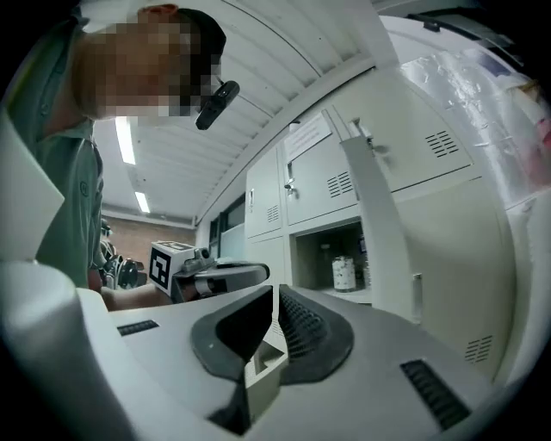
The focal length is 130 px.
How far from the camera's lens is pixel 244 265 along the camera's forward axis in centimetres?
19.7

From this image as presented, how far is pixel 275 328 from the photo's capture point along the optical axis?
0.415 metres

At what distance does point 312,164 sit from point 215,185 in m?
2.764

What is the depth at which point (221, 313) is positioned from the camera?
0.060m

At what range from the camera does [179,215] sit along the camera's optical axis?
158.55 inches

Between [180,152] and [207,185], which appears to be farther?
[207,185]

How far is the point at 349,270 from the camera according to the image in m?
0.369

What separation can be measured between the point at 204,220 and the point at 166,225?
4.818 ft

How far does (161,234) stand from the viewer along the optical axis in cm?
351.5

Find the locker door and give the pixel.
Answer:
(456, 251)

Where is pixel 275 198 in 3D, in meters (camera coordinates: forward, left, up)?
(0.544, 0.004, 0.097)

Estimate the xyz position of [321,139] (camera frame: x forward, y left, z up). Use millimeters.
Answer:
(401, -160, 290)

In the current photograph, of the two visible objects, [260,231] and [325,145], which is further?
[260,231]

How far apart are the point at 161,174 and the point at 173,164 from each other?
465 millimetres

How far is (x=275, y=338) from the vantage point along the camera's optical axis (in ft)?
1.334

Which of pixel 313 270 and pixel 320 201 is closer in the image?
pixel 320 201

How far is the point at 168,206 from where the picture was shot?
127.36 inches

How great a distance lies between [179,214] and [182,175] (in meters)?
2.450
